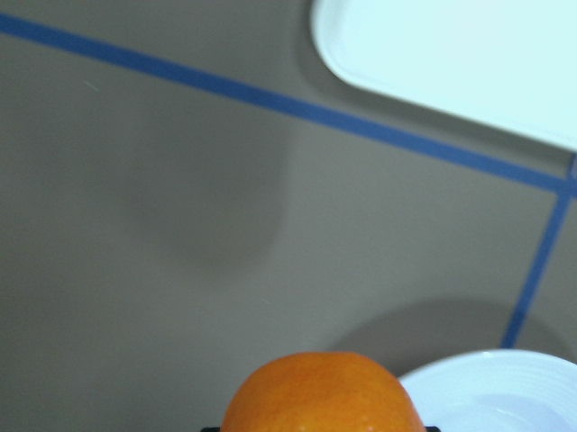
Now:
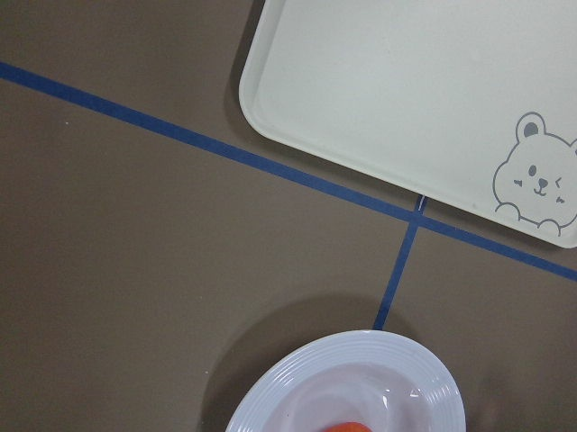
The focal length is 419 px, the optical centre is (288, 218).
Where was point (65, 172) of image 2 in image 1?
[93, 148]
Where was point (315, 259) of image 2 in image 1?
[423, 250]
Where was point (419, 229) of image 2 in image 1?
[572, 201]
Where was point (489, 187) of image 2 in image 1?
out of view
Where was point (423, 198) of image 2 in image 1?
[576, 158]
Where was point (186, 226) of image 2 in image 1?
[248, 211]
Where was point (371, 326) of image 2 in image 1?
[503, 338]
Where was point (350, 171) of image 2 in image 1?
[470, 125]
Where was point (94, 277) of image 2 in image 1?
[137, 281]
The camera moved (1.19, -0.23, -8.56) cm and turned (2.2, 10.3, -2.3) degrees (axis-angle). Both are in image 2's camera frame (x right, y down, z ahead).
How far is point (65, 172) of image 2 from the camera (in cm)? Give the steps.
In image 1: (93, 148)
Lens distortion: small
Corrected for the turn = (93, 148) rotated by (-2.2, -10.3, 2.3) degrees = (-3, 148)
Shift in x = -3 - 65 = -68 px
Pixels from centre = -3 - 288 = -291 px
Depth = (focal length · move right - pixels from centre · move ahead) / shift = (419 · 1.19 - (-291) · (-8.56)) / (-68) = (498.61 - 2490.96) / (-68) = -1992.35 / (-68) = 29.3 cm
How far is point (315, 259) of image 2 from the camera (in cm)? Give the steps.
In image 1: (423, 250)
Lens distortion: small
Corrected for the turn = (423, 250) rotated by (-2.2, -10.3, 2.3) degrees = (342, 268)
Shift in x = 342 - 315 = 27 px
Pixels from centre = 342 - 288 = 54 px
Depth = (focal length · move right - pixels from centre · move ahead) / shift = (419 · 1.19 - 54 · (-8.56)) / 27 = (498.61 - (-462.24)) / 27 = 960.85 / 27 = 35.6 cm
